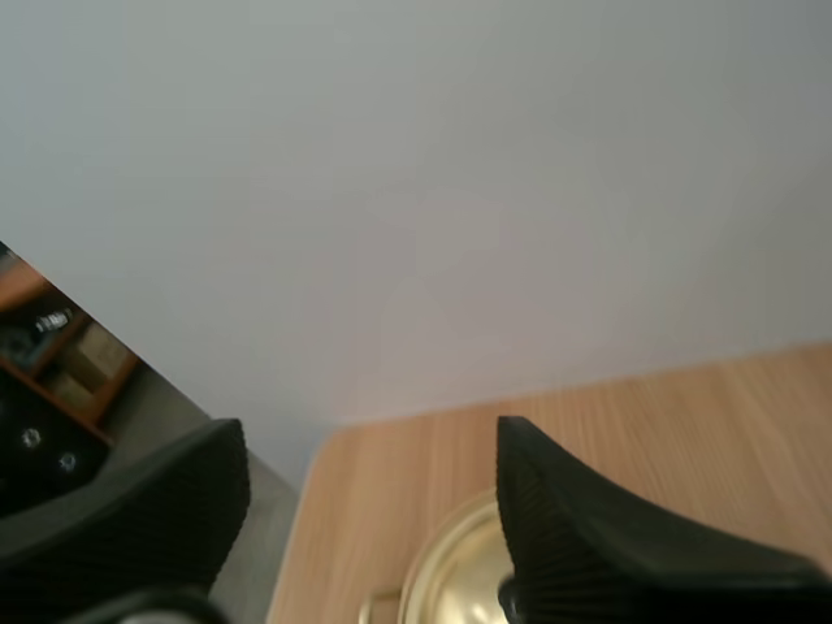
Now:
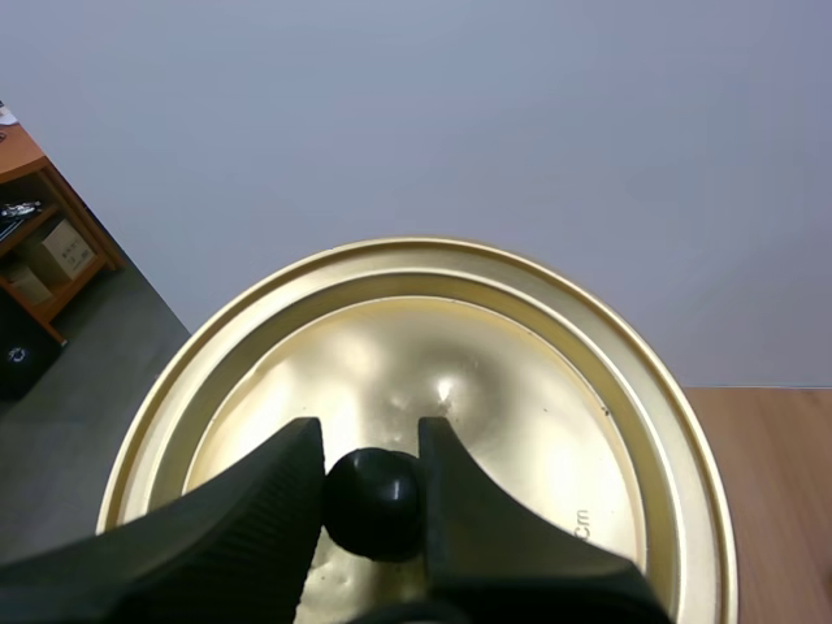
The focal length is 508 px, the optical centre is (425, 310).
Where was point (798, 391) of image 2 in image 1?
out of view
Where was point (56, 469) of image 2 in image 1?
hidden
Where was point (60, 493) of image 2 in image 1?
hidden
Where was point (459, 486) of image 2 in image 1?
on the gripper
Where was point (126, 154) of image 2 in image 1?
[71, 218]
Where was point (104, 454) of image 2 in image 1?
hidden
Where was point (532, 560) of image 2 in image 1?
on the gripper
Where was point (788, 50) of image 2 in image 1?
out of view
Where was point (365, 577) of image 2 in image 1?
out of view
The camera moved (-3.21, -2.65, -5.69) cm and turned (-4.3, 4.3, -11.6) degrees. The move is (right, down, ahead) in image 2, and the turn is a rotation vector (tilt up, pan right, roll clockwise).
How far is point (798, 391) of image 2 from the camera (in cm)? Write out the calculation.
Same point in image 1: out of view, so can't triangulate
Estimated depth ≈ 49.1 cm
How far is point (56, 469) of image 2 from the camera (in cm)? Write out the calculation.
Same point in image 1: hidden, so can't triangulate
Estimated depth ≈ 145.5 cm
